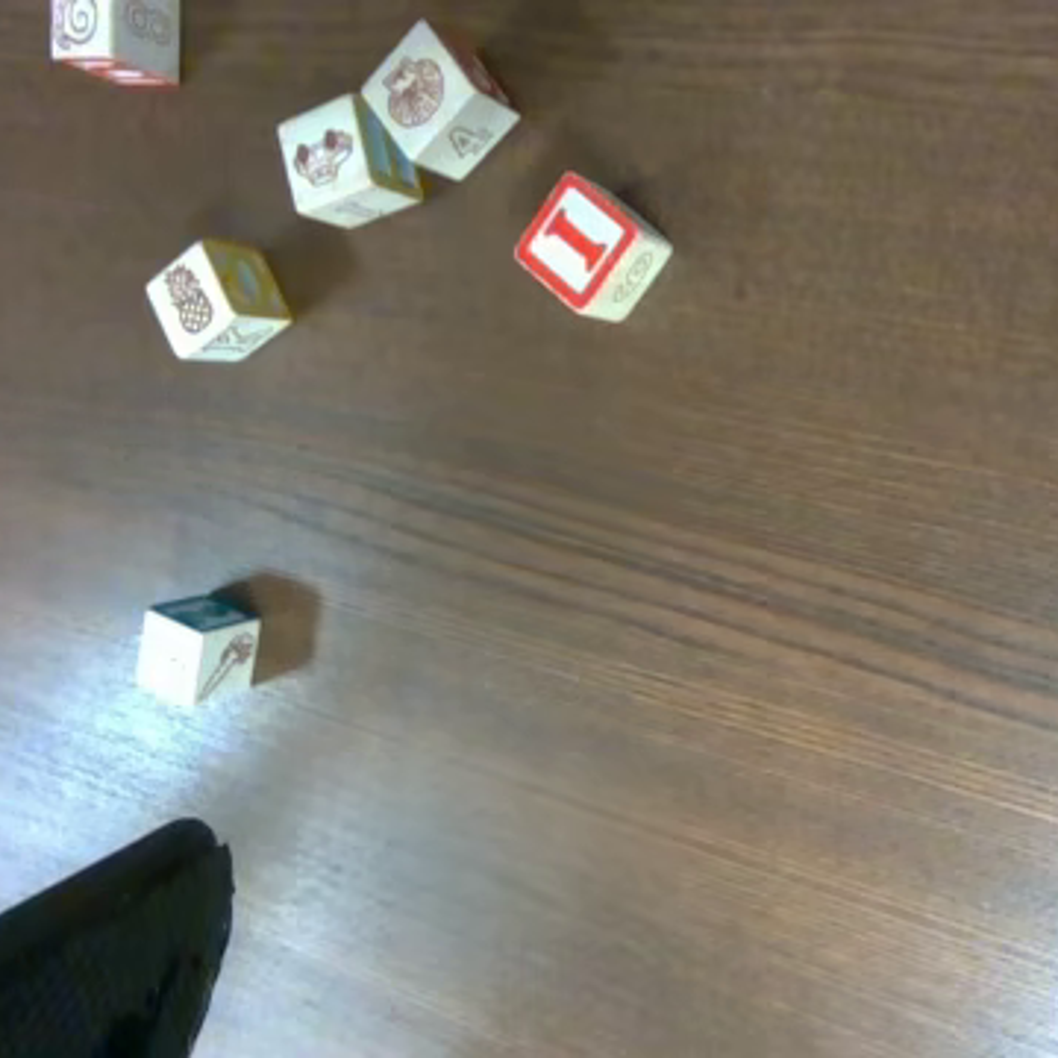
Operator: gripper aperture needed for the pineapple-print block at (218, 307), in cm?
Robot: 4.1 centimetres
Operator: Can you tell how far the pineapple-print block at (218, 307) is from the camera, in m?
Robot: 0.327 metres
